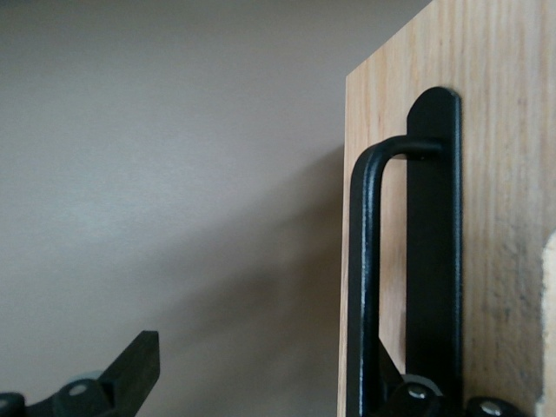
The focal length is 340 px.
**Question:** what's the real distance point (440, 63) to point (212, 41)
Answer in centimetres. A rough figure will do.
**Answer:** 27

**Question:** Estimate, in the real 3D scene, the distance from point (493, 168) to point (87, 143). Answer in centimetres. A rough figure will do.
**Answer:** 33

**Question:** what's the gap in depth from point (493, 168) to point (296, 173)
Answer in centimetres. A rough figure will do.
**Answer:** 25

